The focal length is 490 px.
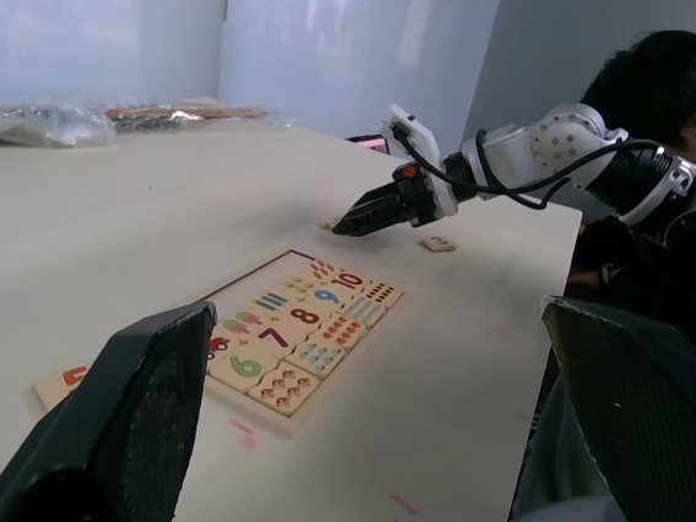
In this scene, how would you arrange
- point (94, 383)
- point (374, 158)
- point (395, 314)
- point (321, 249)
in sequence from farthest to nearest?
point (374, 158) → point (321, 249) → point (395, 314) → point (94, 383)

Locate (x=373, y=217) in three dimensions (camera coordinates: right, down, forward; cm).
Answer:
(2.4, -4.1, 47.3)

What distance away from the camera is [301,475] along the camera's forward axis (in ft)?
0.74

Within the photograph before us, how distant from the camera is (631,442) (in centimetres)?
7.4

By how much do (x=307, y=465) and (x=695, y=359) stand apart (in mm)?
196

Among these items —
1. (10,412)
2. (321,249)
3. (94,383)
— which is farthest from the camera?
(321,249)

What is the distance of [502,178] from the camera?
0.43 meters

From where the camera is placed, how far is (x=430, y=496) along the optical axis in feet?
0.76

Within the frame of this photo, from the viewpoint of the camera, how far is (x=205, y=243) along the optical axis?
422 millimetres

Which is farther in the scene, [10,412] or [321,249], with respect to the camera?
[321,249]

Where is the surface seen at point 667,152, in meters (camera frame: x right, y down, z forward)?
(0.260, -0.089, 0.402)

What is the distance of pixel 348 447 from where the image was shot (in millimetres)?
247

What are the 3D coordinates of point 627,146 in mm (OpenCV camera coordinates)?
(225, -92, 396)

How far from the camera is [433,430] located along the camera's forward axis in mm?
271

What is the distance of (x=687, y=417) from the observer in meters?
0.06

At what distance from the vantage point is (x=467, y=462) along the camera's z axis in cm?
25.5

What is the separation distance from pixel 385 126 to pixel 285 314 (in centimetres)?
21.4

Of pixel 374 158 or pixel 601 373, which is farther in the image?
pixel 374 158

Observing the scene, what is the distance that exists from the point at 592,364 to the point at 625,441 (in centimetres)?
1.3

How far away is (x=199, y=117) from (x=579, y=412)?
2.660 ft

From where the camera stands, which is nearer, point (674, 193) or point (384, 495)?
point (384, 495)

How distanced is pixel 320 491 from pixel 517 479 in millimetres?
107

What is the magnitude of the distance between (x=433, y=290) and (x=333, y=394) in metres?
0.18
